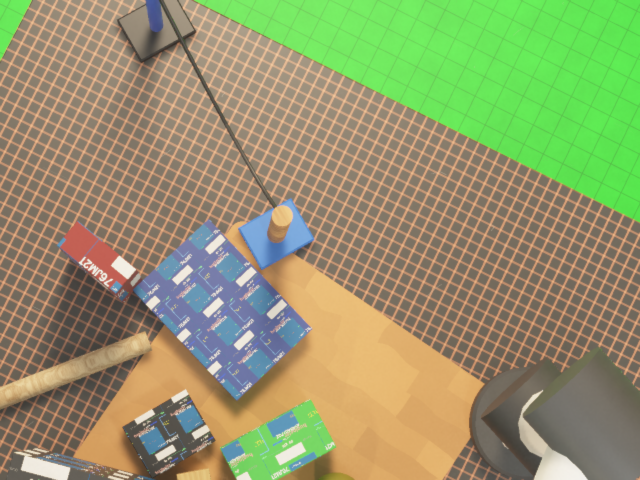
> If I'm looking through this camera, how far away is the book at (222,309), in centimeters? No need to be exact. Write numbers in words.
Two hundred thirty-four centimetres.
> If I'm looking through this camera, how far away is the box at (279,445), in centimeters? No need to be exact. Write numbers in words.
Two hundred twenty-seven centimetres.
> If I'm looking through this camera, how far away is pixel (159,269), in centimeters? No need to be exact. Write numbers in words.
Two hundred thirty-four centimetres.
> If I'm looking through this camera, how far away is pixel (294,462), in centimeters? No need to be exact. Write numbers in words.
Two hundred twenty-seven centimetres.
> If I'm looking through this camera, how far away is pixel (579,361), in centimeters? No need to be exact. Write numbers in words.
One hundred ninety-four centimetres.
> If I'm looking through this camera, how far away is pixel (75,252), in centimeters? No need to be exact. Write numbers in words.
Two hundred eighteen centimetres.
